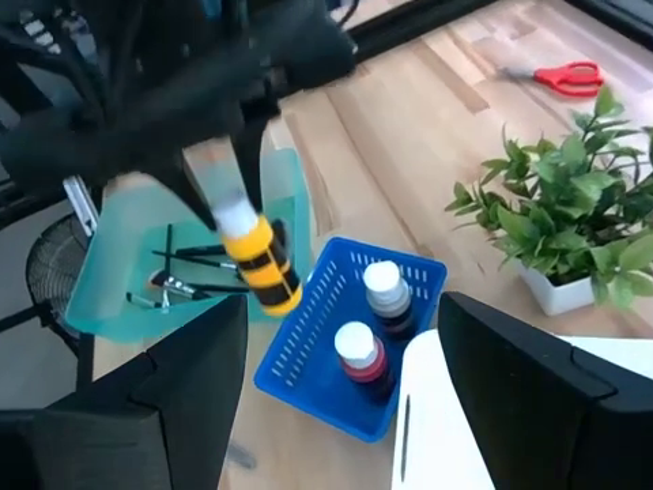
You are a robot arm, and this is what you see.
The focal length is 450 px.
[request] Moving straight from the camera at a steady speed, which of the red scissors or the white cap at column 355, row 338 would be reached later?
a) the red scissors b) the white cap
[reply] a)
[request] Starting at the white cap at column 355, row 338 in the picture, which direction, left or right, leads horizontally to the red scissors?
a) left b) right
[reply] b)
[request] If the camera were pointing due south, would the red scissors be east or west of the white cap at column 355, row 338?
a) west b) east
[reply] a)
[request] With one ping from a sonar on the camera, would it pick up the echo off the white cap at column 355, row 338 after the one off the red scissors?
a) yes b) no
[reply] b)
